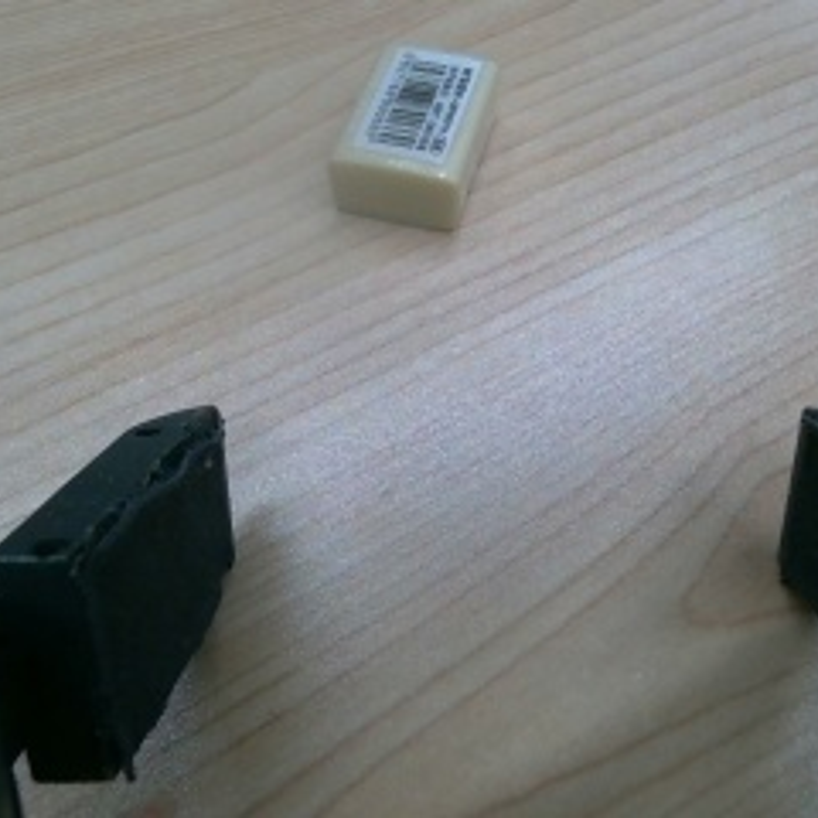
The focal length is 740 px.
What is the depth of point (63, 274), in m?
0.13
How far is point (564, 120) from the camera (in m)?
0.15
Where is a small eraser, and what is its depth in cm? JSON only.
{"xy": [414, 138], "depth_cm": 12.5}
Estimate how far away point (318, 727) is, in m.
0.09
